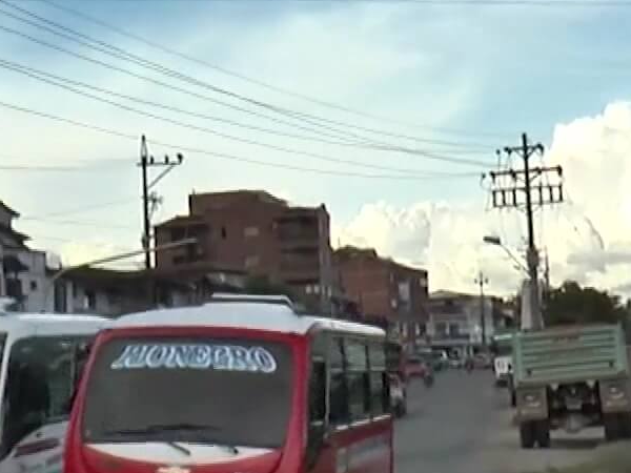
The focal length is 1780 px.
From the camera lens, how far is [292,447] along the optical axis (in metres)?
14.4

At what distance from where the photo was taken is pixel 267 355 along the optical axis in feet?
48.9

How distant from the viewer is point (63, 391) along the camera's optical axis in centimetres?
2260

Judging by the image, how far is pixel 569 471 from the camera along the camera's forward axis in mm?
25048

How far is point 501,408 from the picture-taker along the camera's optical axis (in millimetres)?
68191

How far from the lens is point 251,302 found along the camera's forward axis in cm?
1718

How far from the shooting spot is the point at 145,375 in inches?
585

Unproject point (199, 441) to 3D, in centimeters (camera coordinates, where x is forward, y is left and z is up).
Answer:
(1441, 93, -165)

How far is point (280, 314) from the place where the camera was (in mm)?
16229

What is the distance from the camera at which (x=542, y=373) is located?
42.9 m
